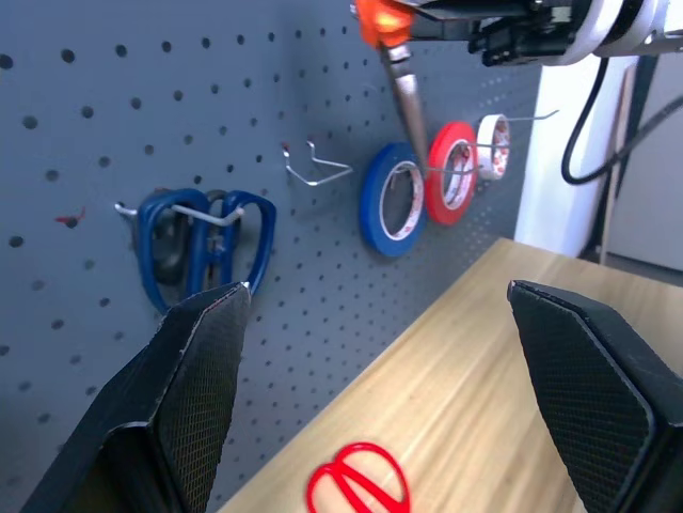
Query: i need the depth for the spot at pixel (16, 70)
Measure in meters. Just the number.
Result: 0.185
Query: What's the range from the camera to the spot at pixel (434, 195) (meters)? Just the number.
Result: 0.469
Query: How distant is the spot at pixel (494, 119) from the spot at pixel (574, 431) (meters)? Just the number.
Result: 0.524
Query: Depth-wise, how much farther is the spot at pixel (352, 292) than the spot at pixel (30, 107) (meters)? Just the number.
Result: 0.233
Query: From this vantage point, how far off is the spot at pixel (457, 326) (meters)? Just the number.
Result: 0.530
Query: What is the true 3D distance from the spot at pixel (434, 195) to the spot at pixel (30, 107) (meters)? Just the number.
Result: 0.373
